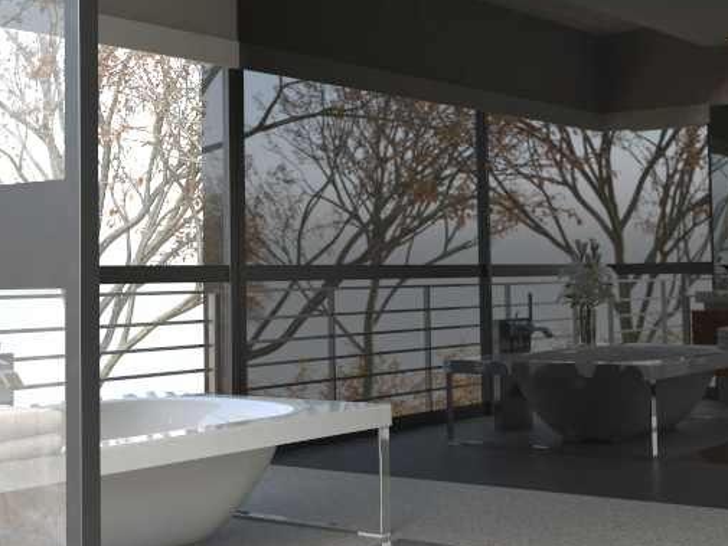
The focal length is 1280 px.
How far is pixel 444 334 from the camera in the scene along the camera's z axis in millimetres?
6277

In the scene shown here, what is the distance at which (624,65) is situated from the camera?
5.67 metres

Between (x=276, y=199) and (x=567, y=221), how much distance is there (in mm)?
1783

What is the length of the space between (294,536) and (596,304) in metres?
1.75

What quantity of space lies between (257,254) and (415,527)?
91.4 inches

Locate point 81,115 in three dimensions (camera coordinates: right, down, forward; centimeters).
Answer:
(-24, -13, 107)

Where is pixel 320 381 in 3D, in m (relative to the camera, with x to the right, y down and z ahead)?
(-0.23, 0.57, 6.75)

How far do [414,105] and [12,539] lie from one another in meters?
4.57

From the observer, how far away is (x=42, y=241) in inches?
43.7

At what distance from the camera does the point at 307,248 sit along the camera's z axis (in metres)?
6.80

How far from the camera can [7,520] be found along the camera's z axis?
7.30 feet

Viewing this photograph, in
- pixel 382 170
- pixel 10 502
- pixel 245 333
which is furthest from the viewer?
pixel 245 333

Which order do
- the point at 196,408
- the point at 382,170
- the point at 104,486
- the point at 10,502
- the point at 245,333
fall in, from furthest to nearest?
1. the point at 245,333
2. the point at 382,170
3. the point at 196,408
4. the point at 104,486
5. the point at 10,502

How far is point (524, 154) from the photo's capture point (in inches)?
236

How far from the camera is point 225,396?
215 inches

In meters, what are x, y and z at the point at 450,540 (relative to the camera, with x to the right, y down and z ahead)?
(0.33, 1.01, 4.88)

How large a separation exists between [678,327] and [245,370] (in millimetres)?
2546

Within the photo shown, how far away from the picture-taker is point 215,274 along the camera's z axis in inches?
275

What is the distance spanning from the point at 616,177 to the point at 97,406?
4849 millimetres

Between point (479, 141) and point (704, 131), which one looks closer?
point (704, 131)

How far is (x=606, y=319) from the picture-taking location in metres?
5.75

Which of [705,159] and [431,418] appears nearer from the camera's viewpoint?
[705,159]

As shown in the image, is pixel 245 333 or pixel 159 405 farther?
pixel 245 333
